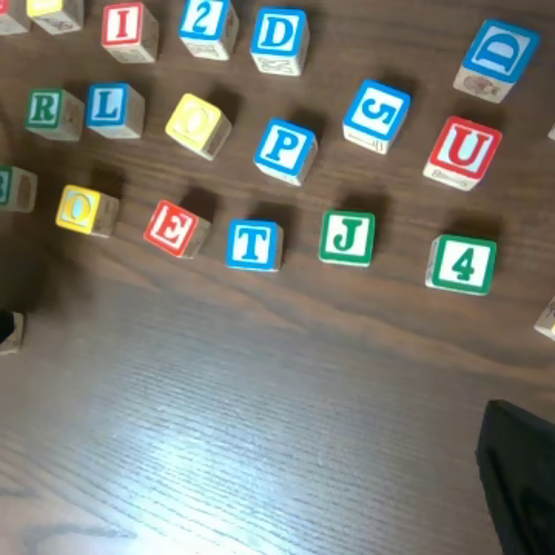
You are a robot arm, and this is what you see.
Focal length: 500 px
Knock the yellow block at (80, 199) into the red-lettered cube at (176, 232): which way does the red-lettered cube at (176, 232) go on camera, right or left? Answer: Right
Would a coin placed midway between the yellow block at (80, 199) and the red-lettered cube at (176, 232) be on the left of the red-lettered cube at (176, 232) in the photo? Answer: Yes
